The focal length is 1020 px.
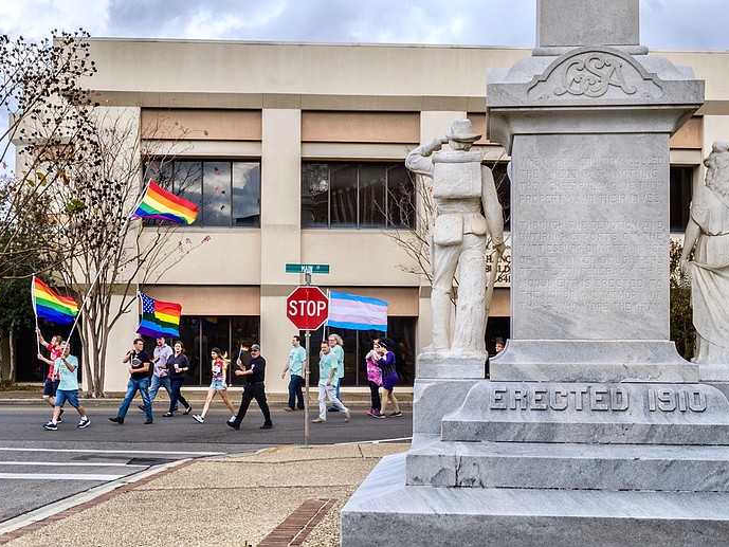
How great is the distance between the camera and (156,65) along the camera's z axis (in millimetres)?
33255

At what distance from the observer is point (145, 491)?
11.1 meters

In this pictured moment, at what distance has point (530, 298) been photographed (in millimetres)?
8060

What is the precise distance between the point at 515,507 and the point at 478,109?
90.1 feet

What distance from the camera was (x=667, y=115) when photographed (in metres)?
8.04

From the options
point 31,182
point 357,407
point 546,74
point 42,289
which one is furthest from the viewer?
point 357,407

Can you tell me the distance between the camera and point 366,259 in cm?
3322

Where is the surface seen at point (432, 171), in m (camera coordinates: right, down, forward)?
(0.63, -0.95, 9.53)

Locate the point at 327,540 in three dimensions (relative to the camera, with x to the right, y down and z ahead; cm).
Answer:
(-28, 199, 763)

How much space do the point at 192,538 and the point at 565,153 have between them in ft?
14.1

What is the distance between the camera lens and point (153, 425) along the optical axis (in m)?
21.1

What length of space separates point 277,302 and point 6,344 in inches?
451

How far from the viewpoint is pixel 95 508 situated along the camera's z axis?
1014 centimetres

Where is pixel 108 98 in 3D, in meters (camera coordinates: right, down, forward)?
(-8.26, -5.63, 32.99)

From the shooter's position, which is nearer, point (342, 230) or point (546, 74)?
point (546, 74)

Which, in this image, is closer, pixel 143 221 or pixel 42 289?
pixel 42 289

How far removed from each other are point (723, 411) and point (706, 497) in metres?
0.78

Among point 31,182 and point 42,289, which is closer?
point 31,182

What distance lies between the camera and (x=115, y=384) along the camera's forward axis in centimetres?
3334

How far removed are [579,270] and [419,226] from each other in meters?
24.3

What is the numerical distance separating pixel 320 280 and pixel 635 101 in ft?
83.0

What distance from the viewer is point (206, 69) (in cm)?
3314

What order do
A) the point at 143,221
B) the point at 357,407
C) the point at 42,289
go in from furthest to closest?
the point at 143,221
the point at 357,407
the point at 42,289
